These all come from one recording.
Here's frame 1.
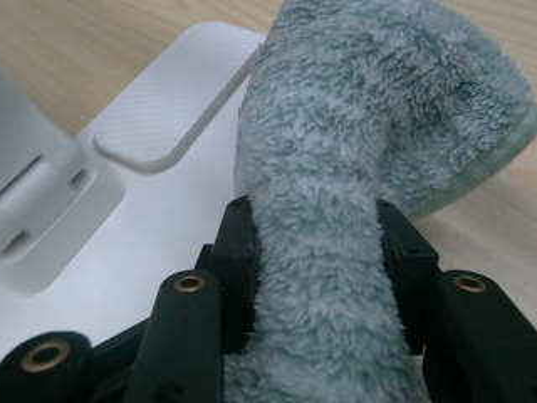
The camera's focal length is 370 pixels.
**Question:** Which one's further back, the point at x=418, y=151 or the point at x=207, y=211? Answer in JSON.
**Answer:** {"value": "point at x=207, y=211"}

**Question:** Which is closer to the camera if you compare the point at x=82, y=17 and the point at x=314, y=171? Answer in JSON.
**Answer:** {"value": "point at x=314, y=171"}

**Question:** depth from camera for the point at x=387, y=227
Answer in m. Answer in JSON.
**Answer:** {"value_m": 0.077}

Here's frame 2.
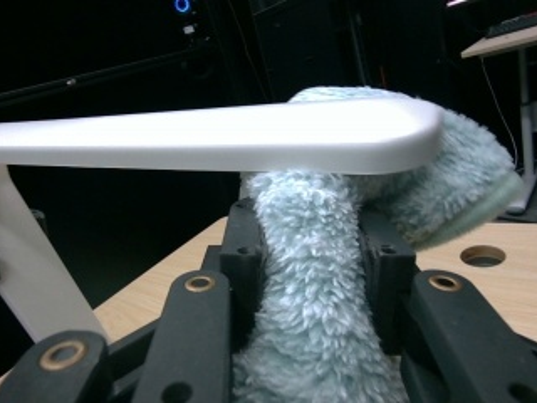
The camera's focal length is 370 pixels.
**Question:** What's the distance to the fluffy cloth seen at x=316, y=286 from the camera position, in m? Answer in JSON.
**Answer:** {"value_m": 0.077}

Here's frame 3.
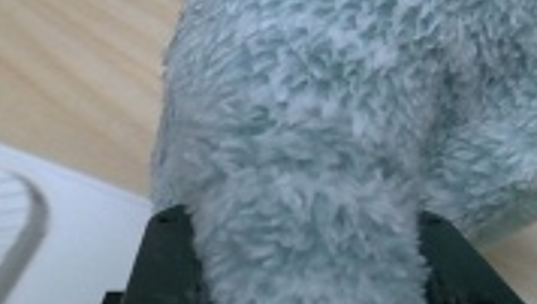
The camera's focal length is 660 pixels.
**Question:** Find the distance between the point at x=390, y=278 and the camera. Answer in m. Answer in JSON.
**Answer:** {"value_m": 0.074}

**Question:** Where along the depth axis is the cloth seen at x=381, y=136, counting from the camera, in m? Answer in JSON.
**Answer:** {"value_m": 0.084}

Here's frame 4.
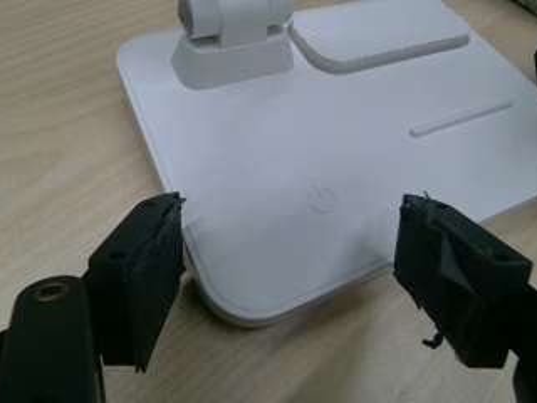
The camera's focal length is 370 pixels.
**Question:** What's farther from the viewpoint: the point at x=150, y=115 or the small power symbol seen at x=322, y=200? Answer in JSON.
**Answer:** {"value": "point at x=150, y=115"}

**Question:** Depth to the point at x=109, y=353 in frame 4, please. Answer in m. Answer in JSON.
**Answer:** {"value_m": 0.065}

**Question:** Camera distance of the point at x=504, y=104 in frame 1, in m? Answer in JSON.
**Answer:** {"value_m": 0.083}

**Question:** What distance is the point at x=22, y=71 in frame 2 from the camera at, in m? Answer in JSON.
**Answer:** {"value_m": 1.094}

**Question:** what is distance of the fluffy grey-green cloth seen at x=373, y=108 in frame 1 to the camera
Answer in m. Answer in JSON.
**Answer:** {"value_m": 0.081}

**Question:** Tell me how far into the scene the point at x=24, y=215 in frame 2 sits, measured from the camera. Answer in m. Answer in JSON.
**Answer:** {"value_m": 0.217}

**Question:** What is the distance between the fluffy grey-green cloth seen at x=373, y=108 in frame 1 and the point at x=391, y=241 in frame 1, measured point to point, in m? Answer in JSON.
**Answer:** {"value_m": 0.030}

